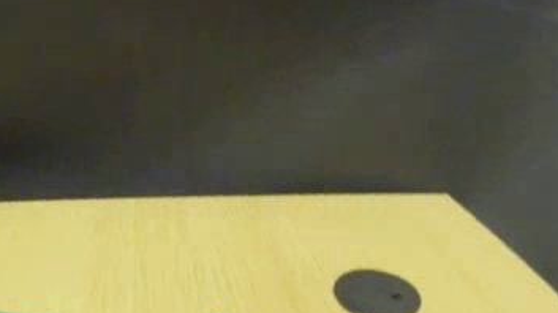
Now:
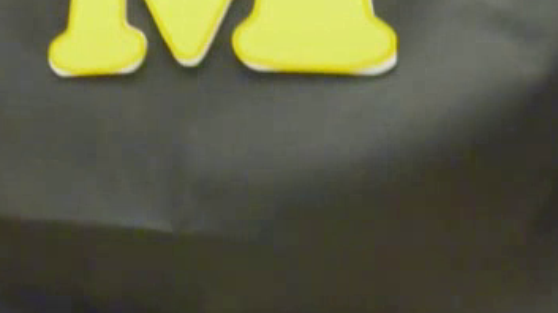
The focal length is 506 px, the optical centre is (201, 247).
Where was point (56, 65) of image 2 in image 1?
out of view
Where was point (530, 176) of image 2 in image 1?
out of view
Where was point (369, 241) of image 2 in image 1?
out of view
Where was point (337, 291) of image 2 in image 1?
[40, 63]
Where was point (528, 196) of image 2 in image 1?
out of view
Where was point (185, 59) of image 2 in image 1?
out of view
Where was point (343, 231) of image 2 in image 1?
out of view
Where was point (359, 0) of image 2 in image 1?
out of view
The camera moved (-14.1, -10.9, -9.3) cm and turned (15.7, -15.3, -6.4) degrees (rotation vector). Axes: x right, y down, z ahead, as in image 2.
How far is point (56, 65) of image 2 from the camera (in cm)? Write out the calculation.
Match in image 1: out of view, so can't triangulate
Depth by eye ≈ 47.7 cm
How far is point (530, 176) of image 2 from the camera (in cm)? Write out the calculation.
Match in image 1: out of view, so can't triangulate
Depth by eye ≈ 39.3 cm
